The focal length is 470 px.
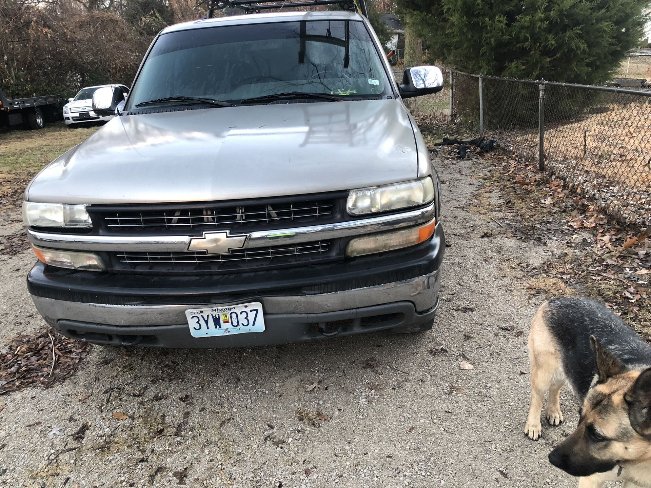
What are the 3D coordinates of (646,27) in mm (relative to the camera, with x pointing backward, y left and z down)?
(-8930, -6108, -4127)

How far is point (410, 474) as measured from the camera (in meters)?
2.19

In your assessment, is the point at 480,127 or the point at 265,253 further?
the point at 480,127

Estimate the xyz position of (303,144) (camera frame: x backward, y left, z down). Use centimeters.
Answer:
(-262, 12, -55)

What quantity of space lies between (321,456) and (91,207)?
5.67 ft

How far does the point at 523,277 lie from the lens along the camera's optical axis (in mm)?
3910

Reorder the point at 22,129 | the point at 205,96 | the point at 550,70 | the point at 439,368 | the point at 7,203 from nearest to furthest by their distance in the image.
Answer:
the point at 439,368
the point at 205,96
the point at 7,203
the point at 550,70
the point at 22,129

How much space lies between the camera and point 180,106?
350cm

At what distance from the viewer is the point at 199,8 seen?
84.5ft

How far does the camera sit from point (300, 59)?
3.71 meters

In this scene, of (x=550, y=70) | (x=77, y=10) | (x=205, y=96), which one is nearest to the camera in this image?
(x=205, y=96)

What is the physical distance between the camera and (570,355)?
2135 mm

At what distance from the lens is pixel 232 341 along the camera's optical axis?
2475mm

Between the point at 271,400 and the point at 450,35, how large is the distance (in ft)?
30.5

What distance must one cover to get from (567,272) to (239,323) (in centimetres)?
286

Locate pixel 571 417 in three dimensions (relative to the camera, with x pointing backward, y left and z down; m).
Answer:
(-2.50, -1.31, 0.92)

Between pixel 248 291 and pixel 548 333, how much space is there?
149 centimetres

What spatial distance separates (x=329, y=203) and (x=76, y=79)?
23.3 metres

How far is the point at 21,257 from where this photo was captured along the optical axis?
5.15 metres

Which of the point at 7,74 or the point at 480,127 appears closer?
the point at 480,127

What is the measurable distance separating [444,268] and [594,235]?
62.7 inches

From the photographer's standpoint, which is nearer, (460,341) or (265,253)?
(265,253)

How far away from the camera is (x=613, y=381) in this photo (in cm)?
176
